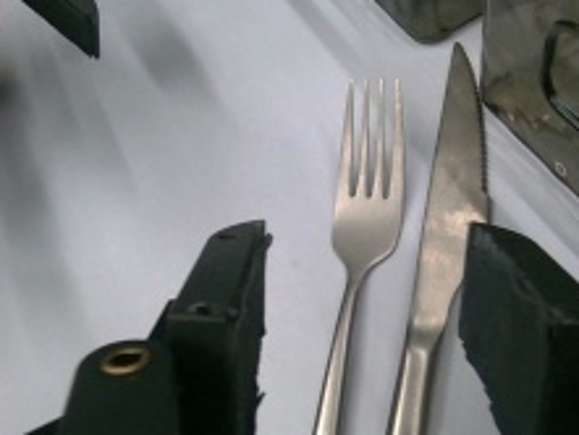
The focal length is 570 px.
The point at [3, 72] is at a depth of 0.30 meters.
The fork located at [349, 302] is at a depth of 0.18 meters.
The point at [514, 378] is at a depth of 0.08 meters.
